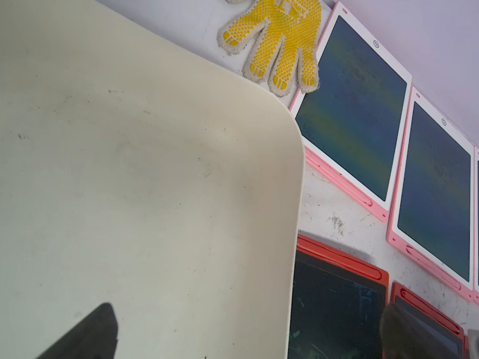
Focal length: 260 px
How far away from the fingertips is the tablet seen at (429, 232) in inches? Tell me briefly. 15in away.
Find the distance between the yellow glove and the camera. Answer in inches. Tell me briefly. 14in from the camera.
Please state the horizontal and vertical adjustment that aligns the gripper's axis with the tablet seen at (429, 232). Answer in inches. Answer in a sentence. Move the gripper 10in to the right and 6in down.
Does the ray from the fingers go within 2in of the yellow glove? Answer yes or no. no
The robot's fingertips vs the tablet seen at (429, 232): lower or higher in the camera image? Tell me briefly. The robot's fingertips are lower in the camera image.
